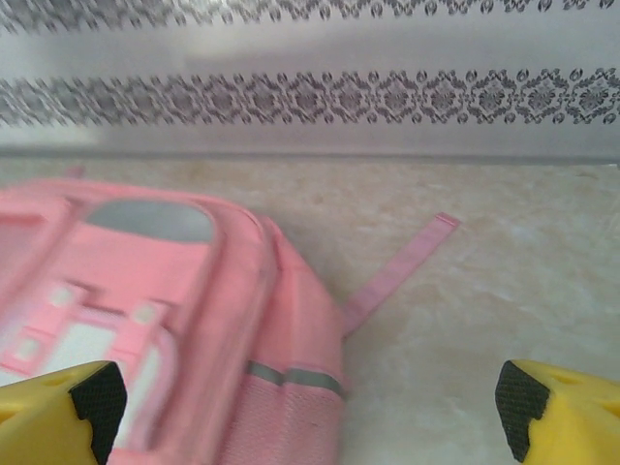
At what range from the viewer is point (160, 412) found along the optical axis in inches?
7.54

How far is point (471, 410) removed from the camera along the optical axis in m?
0.28

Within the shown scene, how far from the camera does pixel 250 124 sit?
55.2 centimetres

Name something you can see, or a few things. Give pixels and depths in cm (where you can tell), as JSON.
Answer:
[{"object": "patterned wall", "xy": [387, 97], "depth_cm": 50.0}, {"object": "thin strap", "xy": [397, 272], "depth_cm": 37.9}, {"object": "mesh side pocket", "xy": [276, 426]}, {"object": "grey band", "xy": [295, 376]}]

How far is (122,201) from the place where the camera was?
0.30 metres

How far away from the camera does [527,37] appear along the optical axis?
43.1 cm

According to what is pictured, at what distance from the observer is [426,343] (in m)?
0.32

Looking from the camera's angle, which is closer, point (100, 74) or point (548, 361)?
point (548, 361)

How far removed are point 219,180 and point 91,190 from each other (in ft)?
0.68

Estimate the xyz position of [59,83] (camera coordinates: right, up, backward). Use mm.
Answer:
(-363, 221, -545)

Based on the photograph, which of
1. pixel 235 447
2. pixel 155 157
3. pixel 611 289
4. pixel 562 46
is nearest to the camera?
pixel 235 447

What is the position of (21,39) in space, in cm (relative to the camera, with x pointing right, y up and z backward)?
(-38.8, 26.5, -50.7)

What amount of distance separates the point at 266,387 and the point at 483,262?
0.26 m

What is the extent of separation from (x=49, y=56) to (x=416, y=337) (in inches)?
23.35

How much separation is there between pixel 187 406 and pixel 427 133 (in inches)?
18.17

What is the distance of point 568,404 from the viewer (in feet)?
0.23

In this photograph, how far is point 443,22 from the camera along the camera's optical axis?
0.43 meters

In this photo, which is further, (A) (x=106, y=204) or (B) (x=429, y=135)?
(B) (x=429, y=135)
